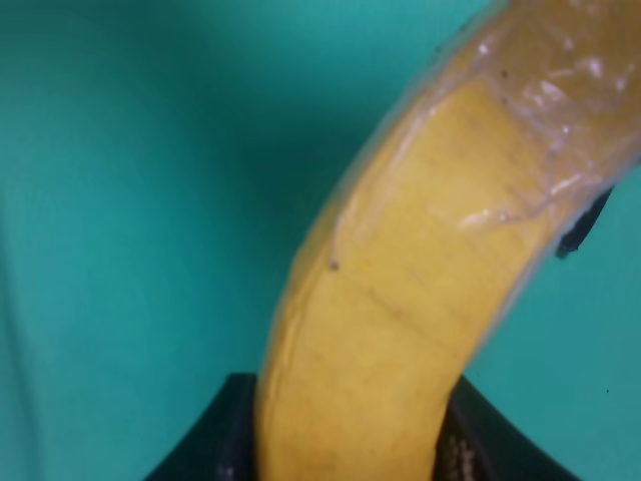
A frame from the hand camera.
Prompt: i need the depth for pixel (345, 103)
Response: Roughly 28.7 cm.

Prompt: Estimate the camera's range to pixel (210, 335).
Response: Close to 28.3 cm.

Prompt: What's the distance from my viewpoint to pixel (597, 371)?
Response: 31.1 cm or so.

